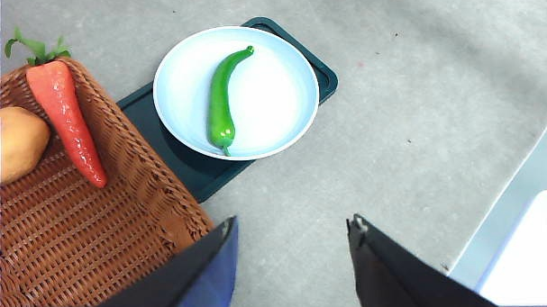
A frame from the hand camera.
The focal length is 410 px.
1. If the basket at pixel column 78, row 240 were slid sideways to the farther side edge of the photo, which edge would it reach, left or right?
1) right
2) left
1
2. If this image were spun half a turn, would the gripper appear left of the pepper at pixel column 221, row 125?
1) no
2) yes
2
